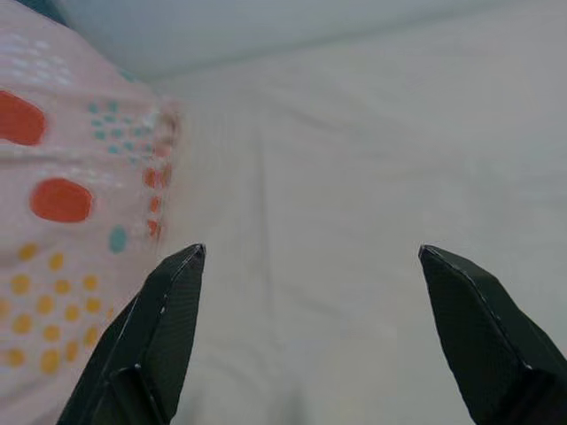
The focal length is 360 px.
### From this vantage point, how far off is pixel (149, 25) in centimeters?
81.5 cm

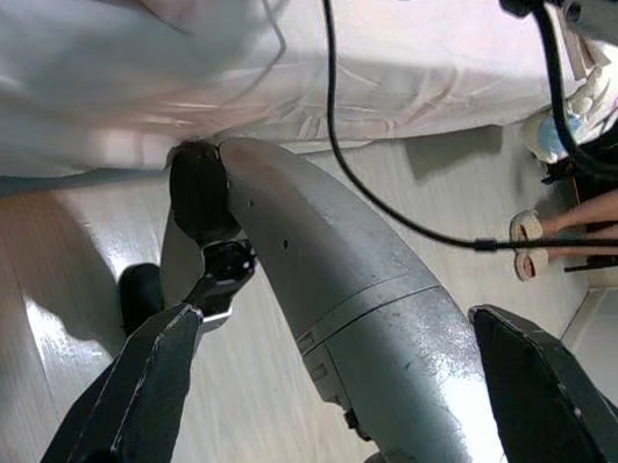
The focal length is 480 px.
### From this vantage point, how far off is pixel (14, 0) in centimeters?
19.3 cm

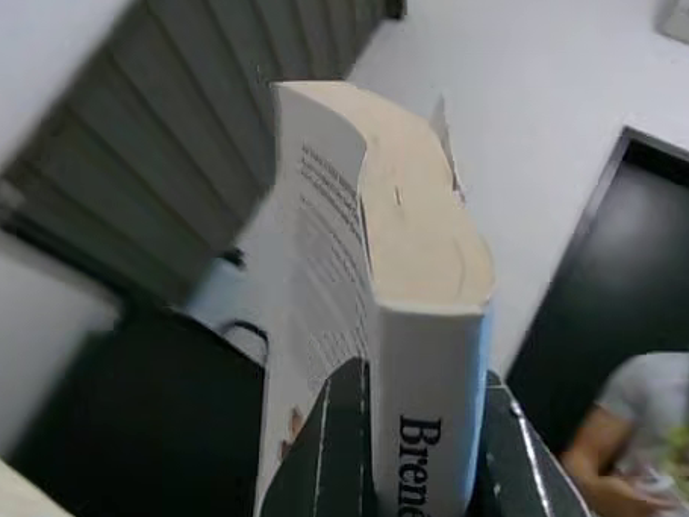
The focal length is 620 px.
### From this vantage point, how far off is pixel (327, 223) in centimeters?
14.7 cm

